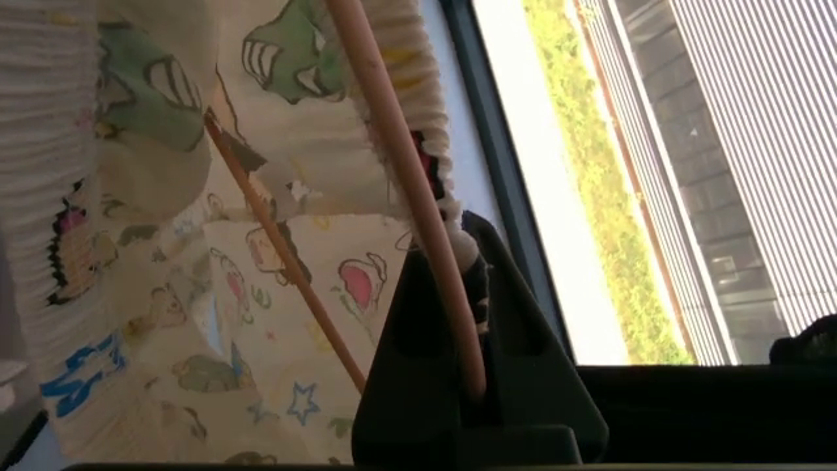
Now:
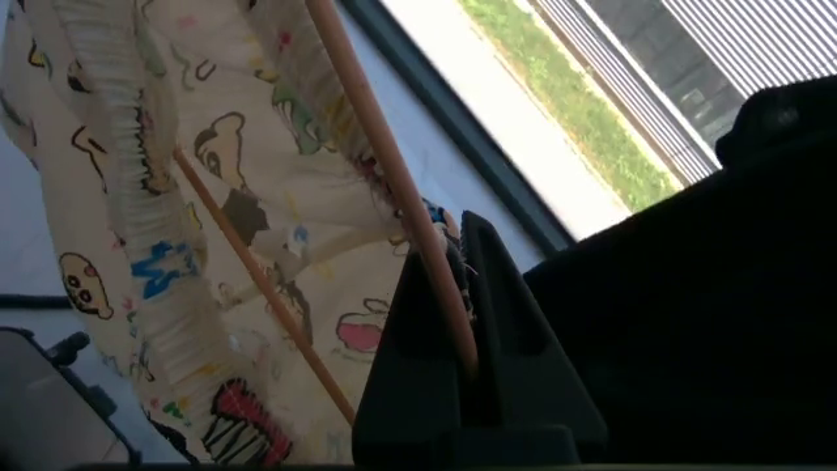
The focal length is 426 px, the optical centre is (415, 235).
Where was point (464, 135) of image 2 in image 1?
[500, 203]
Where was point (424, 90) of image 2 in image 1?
[480, 147]
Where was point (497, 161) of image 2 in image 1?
[519, 240]
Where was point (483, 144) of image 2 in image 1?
[513, 219]
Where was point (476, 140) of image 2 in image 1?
[509, 213]
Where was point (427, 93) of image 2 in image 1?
[482, 150]
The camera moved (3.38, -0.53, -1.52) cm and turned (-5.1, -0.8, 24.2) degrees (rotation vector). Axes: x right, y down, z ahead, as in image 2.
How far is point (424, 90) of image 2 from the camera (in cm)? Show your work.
In image 1: (480, 147)
Lens distortion: small
Without the rotation = (480, 147) rotated by (5.1, 0.8, -24.2) degrees = (437, 87)
Parallax in x = 437 - 424 = 13 px
Pixels from centre = 437 - 415 = 22 px
Depth = (focal length × move right - pixels from centre × move ahead) / parallax = (426 × 3.38 - 22 × (-1.52)) / 13 = (1439.88 - (-33.44)) / 13 = 1473.32 / 13 = 113.3 cm
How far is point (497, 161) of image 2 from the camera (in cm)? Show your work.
In image 1: (519, 240)
Lens distortion: small
Without the rotation = (519, 240) rotated by (5.1, 0.8, -24.2) degrees = (511, 158)
Parallax in x = 511 - 497 = 14 px
Pixels from centre = 511 - 415 = 96 px
Depth = (focal length × move right - pixels from centre × move ahead) / parallax = (426 × 3.38 - 96 × (-1.52)) / 14 = (1439.88 - (-145.92)) / 14 = 1585.8 / 14 = 113.3 cm
